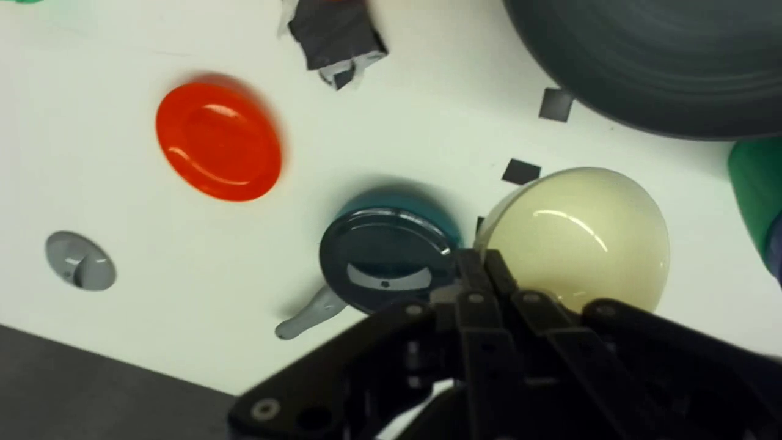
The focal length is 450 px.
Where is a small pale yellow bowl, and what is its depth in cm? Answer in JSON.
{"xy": [589, 230], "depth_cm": 18.3}
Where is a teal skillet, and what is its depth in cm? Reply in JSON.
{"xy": [391, 256], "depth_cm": 33.7}
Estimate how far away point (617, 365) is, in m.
0.092
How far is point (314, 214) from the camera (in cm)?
37.0
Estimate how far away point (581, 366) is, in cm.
9.1
